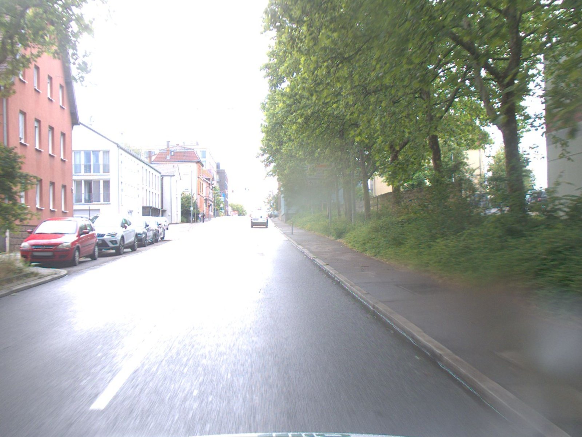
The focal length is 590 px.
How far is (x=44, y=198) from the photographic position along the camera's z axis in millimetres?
31178

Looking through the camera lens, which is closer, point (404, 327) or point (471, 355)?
point (471, 355)

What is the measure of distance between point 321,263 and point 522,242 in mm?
8176

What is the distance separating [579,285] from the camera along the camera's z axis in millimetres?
7648

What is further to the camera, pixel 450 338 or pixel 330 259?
pixel 330 259

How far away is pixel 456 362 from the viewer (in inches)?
240

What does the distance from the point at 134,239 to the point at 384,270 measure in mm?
13132

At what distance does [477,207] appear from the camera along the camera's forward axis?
59.1ft

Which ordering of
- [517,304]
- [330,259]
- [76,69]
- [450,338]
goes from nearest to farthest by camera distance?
[450,338] < [517,304] < [76,69] < [330,259]

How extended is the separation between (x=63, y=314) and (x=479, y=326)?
6.11m

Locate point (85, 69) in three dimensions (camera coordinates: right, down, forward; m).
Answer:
(-5.62, -3.87, 15.87)

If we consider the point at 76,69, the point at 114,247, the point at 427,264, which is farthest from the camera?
the point at 114,247

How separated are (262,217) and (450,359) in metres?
63.9

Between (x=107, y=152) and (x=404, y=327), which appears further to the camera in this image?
(x=107, y=152)

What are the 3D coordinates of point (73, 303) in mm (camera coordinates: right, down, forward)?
(-3764, 1394, 10045)

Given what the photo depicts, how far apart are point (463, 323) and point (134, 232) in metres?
19.2

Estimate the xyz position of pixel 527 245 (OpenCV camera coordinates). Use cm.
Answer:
(408, 45, 1027)

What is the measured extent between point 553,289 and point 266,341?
174 inches

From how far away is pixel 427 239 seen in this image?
15.9 metres

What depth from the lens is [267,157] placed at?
35.0m

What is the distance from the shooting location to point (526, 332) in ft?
23.8

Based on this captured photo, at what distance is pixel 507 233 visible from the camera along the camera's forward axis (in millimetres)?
12281

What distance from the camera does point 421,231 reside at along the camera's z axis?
17.0 metres
